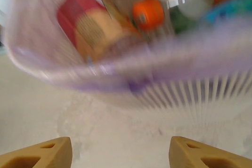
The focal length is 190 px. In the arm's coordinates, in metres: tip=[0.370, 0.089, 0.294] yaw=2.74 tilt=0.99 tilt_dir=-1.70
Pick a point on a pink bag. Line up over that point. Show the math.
Pink bag: at (111, 77)
Where the gripper would land: (181, 164)
Gap right in the image ≈ 0.000 m
Gap up in the image ≈ 0.033 m
Image right, in the arm's axes = (cos(yaw), sin(yaw)) = (cos(2.74), sin(2.74)) = (-0.920, 0.391)
Image up, in the arm's axes = (-sin(yaw), cos(yaw)) = (-0.391, -0.920)
Move = gap right · image right + gap up · image up = 0.000 · (-0.920, 0.391) + 0.033 · (-0.391, -0.920) = (-0.013, -0.030) m
New position = tip + move = (0.370, 0.089) + (-0.013, -0.030) = (0.357, 0.059) m
Length of the move = √((-0.013)² + (-0.030)²) = 0.033 m
Already lined up (within 0.02 m)? 0.033 ≥ 0.02, so no
